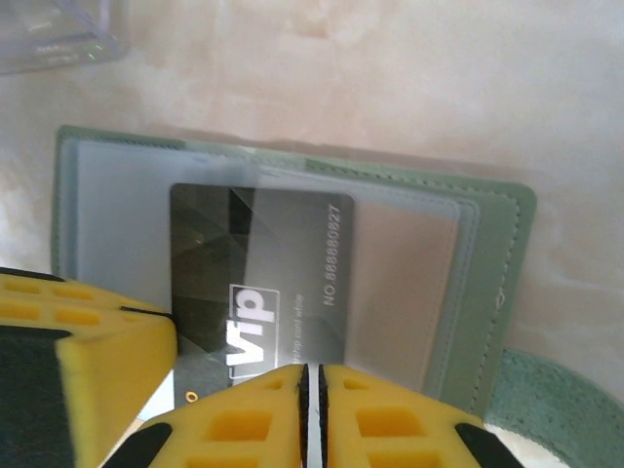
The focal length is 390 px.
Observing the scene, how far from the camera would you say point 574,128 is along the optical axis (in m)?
0.087

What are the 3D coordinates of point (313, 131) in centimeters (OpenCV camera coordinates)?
(0.0, -3.1, 11.0)

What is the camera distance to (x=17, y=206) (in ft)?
0.531

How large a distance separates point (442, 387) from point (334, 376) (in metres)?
0.035

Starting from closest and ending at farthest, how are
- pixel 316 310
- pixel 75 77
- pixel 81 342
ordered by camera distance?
pixel 81 342, pixel 316 310, pixel 75 77

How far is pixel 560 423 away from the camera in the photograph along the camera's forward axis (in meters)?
0.091

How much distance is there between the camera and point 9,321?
0.278 ft

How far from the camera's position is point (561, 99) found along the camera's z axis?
0.287 feet

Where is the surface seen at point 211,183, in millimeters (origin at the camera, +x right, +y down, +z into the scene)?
(-31, -17, 117)

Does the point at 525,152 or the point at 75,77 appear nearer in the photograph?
the point at 525,152

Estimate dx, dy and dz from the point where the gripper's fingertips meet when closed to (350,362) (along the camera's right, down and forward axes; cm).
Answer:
(1.0, -0.1, 1.3)

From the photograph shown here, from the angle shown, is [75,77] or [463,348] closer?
[463,348]

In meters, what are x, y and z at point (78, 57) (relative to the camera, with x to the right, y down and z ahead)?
(-0.086, -0.067, 0.139)

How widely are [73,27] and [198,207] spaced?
87 millimetres

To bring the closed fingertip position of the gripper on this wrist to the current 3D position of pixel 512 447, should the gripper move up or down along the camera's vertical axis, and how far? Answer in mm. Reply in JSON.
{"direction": "down", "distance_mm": 19}

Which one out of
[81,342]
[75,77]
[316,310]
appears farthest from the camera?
[75,77]

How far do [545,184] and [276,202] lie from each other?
0.068m

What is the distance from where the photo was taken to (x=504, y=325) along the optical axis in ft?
0.303

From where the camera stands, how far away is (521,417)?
3.73 inches

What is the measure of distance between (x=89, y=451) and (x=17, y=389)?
0.074ft

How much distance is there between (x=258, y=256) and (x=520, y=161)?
2.87 inches

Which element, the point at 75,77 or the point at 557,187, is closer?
the point at 557,187

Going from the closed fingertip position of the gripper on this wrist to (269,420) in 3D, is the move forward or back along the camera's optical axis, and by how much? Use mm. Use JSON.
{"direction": "back", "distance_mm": 27}

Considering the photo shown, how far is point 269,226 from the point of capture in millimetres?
110

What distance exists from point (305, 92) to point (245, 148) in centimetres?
2.5

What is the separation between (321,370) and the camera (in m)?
0.087

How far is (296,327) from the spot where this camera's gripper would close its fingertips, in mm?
20
